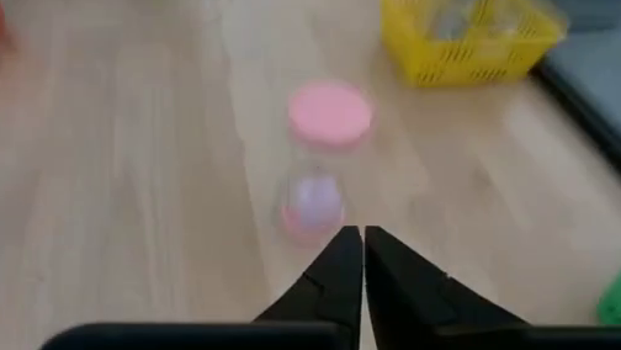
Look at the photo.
The z-distance from the camera to the surface at (x=515, y=20) is 14.6 inches.
A string stretched from the surface at (x=176, y=307) to the surface at (x=60, y=184) would measure 5.0 inches.
The distance between the camera and the surface at (x=176, y=307) comes out to 9.3 inches.
